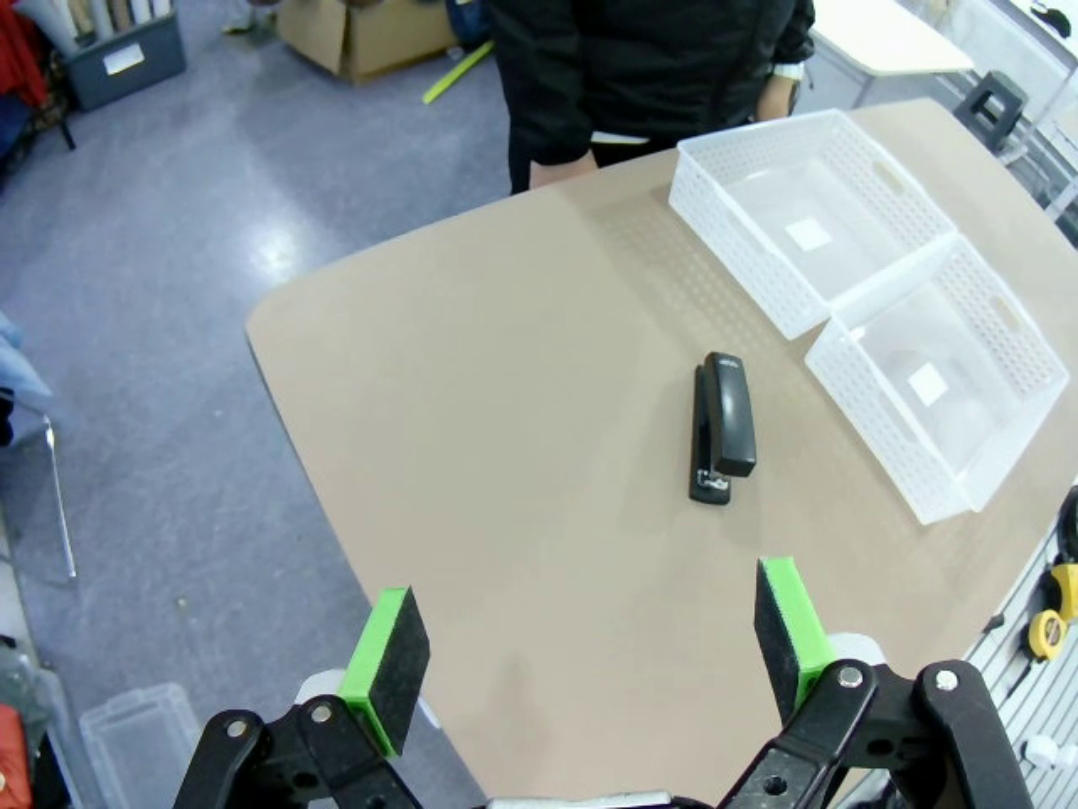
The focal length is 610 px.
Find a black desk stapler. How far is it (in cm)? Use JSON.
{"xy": [725, 433], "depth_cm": 42.2}
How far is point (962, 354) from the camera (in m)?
0.576
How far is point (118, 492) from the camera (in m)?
1.230
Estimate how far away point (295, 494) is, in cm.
130.5
